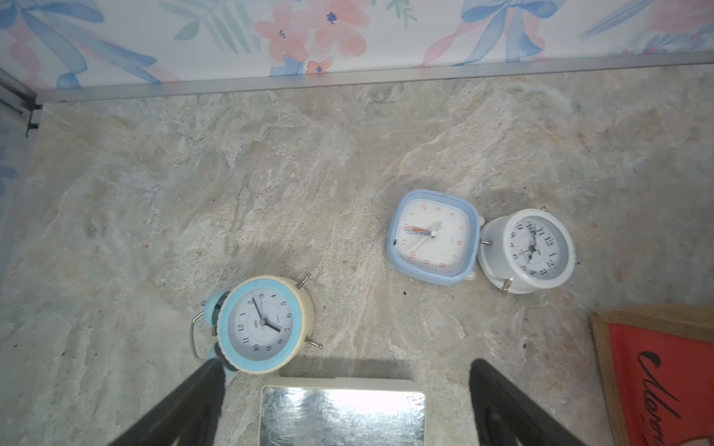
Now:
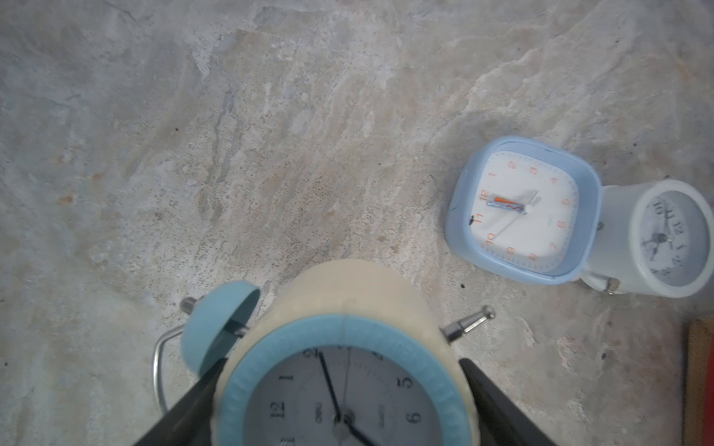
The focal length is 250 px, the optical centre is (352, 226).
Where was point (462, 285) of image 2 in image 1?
[404, 293]
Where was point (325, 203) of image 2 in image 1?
[305, 240]
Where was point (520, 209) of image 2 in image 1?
[429, 234]
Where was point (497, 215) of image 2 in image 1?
[415, 239]
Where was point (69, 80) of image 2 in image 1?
[155, 176]
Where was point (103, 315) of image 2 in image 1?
[159, 320]
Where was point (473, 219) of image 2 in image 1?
[397, 242]
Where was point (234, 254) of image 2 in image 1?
[245, 276]
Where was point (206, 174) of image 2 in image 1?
[230, 226]
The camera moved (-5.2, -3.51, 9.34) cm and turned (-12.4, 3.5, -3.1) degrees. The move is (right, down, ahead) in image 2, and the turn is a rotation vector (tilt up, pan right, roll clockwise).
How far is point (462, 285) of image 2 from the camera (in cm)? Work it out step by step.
Match in image 1: (404, 293)
Lens distortion: small
Without the rotation = (404, 293) rotated by (12.4, -3.5, 3.1) degrees = (385, 239)
Disparity in x = 385 - 462 = -77 px
Pixels from centre = 385 - 352 = 33 px
Depth = (focal length * move right - pixels from centre * move ahead) / disparity = (250 * (-5.2) - 33 * 9.34) / (-77) = (-1300 - 308.22) / (-77) = -1608.22 / (-77) = 20.9 cm
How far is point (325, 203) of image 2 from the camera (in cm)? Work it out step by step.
Match in image 1: (305, 240)
Lens distortion: small
Without the rotation = (305, 240) rotated by (12.4, -3.5, 3.1) degrees = (289, 182)
Disparity in x = 289 - 325 = -36 px
Pixels from centre = 289 - 352 = -63 px
Depth = (focal length * move right - pixels from centre * move ahead) / disparity = (250 * (-5.2) - (-63) * 9.34) / (-36) = (-1300 - (-588.42)) / (-36) = -711.58 / (-36) = 19.8 cm
